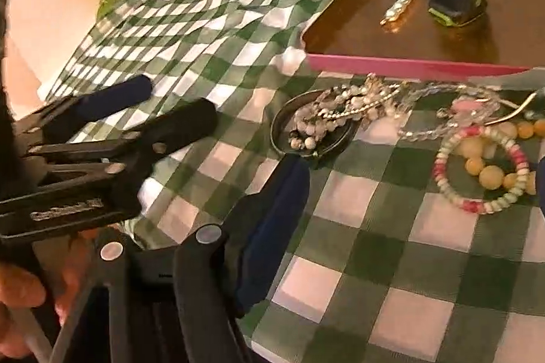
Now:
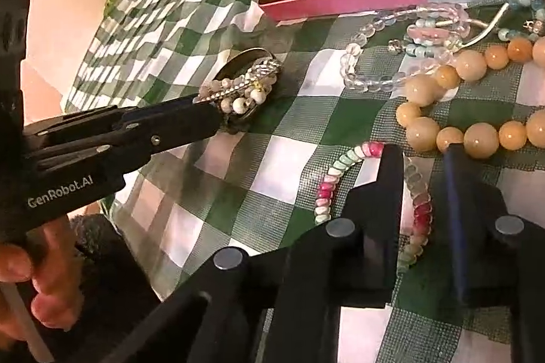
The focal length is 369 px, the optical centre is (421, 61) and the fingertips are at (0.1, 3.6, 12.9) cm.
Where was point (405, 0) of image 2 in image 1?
[447, 77]
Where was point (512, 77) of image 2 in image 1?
[535, 145]
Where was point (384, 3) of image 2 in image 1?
[429, 76]
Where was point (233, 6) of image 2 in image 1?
[267, 46]
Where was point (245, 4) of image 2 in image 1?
[281, 46]
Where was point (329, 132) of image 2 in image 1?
[390, 174]
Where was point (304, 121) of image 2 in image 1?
[363, 162]
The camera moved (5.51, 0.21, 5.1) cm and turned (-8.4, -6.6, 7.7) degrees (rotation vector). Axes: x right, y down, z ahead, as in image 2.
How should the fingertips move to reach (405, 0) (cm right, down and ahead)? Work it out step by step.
Same point in image 1: (447, 77)
Lens distortion: small
Corrected for the turn = (447, 77) rotated by (8.4, 6.6, -7.7) degrees = (489, 16)
Disparity in x = 489 − 405 = 84 px
Pixels from centre = 489 − 421 = 68 px
Depth = (focal length × move right − pixels from centre × move ahead) / disparity = (369 × 5.51 − 68 × 5.1) / 84 = (2033.19 − 346.8) / 84 = 1686.39 / 84 = 20.1 cm
Right of the camera = (x − centre x) × depth / focal length = (405 − 421) × 20.1 / 369 = -0.9 cm
Down from the camera = (y − centre y) × depth / focal length = (0 − 61) × 20.1 / 369 = -3.3 cm
From the fingertips = (right, down, depth) − fingertips = (-0.9, -3.3, 20.1) − (0.1, 3.6, 12.9) = (-1.0, -6.9, 7.2) cm
Would the fingertips close on that exact spot? no
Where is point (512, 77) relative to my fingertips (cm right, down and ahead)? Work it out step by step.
Same point in image 1: (535, 145)
Lens distortion: too large to triangulate
Estimated depth ≈ 14.3 cm
Right of the camera = (x − centre x) × depth / focal length = (512 − 421) × 14.3 / 369 = 3.5 cm
Down from the camera = (y − centre y) × depth / focal length = (77 − 61) × 14.3 / 369 = 0.6 cm
From the fingertips = (right, down, depth) − fingertips = (3.5, 0.6, 14.3) − (0.1, 3.6, 12.9) = (3.4, -3.0, 1.4) cm
Would the fingertips close on that exact spot? no
